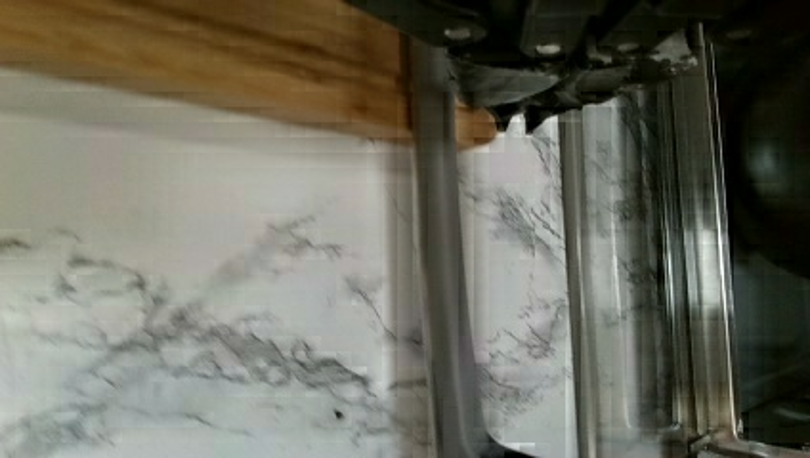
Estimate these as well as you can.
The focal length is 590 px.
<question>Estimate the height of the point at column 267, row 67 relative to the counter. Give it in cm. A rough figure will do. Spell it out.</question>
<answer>two centimetres</answer>
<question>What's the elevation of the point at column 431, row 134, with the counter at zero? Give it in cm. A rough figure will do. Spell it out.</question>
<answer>three centimetres</answer>
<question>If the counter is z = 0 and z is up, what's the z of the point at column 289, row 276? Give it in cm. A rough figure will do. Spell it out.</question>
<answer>zero centimetres</answer>
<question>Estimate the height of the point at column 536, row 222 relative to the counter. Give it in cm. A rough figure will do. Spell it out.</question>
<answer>zero centimetres</answer>
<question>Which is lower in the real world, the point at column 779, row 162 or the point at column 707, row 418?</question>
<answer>the point at column 707, row 418</answer>
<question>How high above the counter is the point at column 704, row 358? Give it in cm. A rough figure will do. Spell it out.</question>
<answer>four centimetres</answer>
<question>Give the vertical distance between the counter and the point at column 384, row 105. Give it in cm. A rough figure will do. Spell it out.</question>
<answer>two centimetres</answer>
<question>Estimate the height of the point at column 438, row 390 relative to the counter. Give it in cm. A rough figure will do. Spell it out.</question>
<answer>four centimetres</answer>
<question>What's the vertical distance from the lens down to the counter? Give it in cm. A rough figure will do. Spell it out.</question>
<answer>twenty centimetres</answer>
